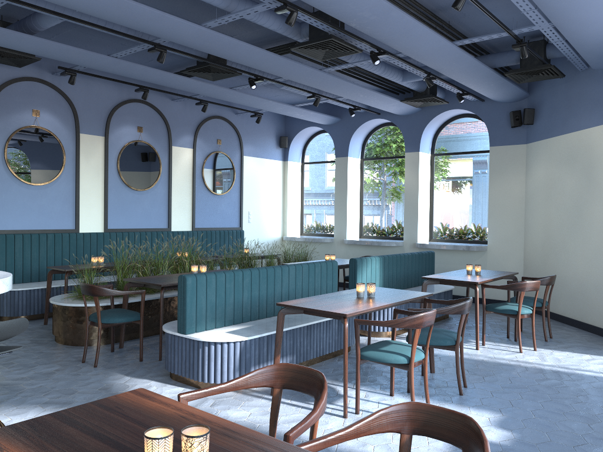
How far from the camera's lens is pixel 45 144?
7.62 metres

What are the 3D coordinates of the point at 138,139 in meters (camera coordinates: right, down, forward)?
(-2.76, -1.46, 8.83)

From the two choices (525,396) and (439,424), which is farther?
(525,396)

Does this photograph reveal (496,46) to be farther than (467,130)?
No

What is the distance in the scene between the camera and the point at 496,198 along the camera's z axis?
878cm

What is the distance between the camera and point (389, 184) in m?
10.6

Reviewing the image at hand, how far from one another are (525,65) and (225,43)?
3.95m

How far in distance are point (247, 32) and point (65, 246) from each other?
4123mm

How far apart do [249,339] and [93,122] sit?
5.42 meters

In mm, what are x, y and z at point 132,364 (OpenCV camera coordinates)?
(-1640, 1342, 5075)

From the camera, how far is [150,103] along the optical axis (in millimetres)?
8967

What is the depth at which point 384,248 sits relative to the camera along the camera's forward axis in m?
10.1

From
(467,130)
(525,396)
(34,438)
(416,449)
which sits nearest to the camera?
(34,438)

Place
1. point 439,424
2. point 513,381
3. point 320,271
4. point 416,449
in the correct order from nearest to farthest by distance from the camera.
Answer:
point 439,424 < point 416,449 < point 513,381 < point 320,271

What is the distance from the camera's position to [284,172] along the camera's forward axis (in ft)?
38.5

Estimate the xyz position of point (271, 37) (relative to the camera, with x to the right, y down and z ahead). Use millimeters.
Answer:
(-416, -2583, 7170)

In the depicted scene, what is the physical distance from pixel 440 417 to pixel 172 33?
4.95 m

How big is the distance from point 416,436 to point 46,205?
6.38 meters

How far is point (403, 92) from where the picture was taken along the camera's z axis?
9.76 meters

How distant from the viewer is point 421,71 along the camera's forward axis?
7.11 metres

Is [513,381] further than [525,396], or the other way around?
[513,381]

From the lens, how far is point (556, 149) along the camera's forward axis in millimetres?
7643

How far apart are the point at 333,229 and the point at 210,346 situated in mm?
7442
